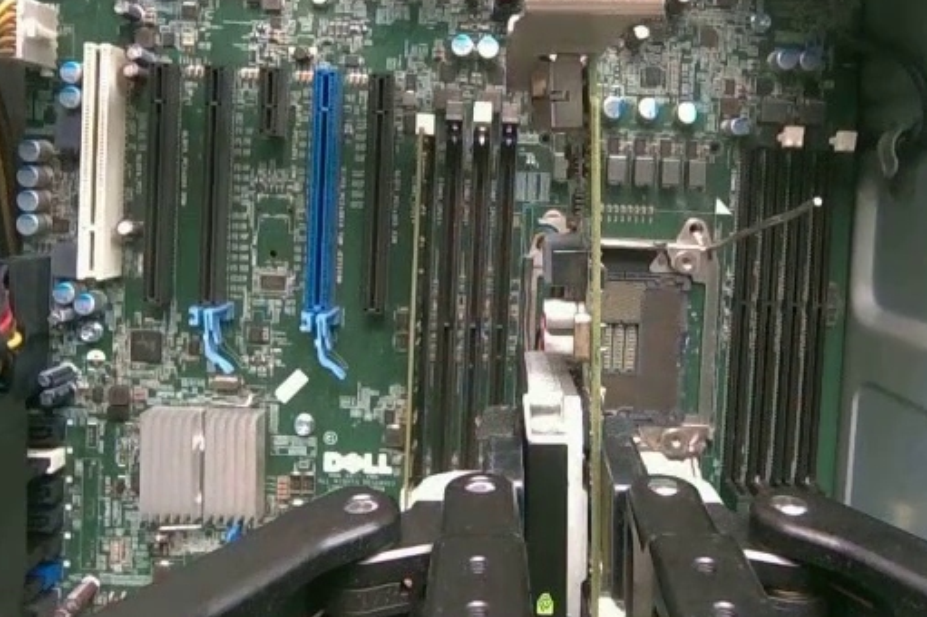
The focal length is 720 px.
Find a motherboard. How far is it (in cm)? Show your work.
Pixel: (305, 216)
Edges: (57, 282), (845, 246)
Apparent span = √((845 - 57)² + (282 - 246)²) = 789 px
Actual span ≈ 30.6 cm
Depth = focal length · actual span / apparent span = 720 · 30.6 / 789 = 27.9 cm
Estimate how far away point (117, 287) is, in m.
0.271
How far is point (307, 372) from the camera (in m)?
0.275
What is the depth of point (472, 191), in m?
0.273
